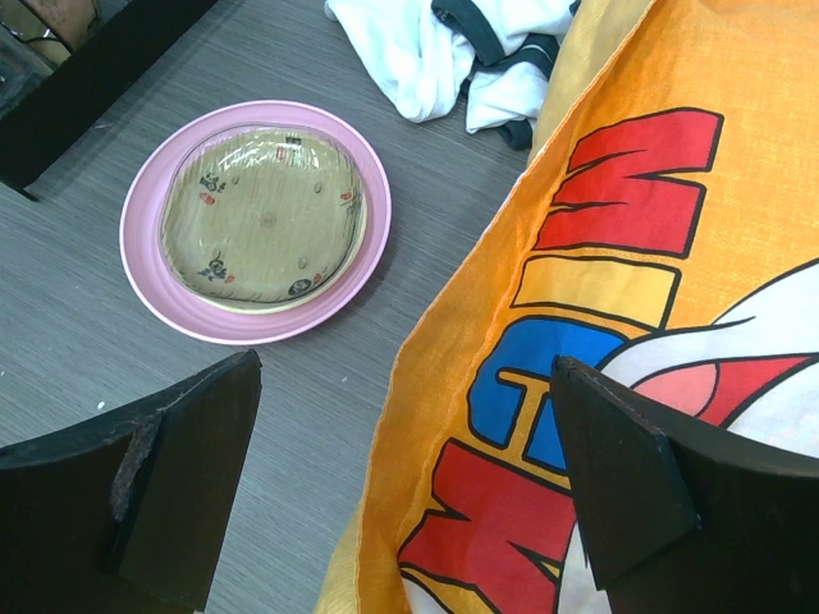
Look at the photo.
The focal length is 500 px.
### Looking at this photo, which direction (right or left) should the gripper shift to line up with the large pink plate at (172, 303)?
Left

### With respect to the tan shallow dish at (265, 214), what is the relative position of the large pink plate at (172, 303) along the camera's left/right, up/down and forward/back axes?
Left by 5.5 centimeters; down by 6.9 centimeters; back by 3.5 centimeters

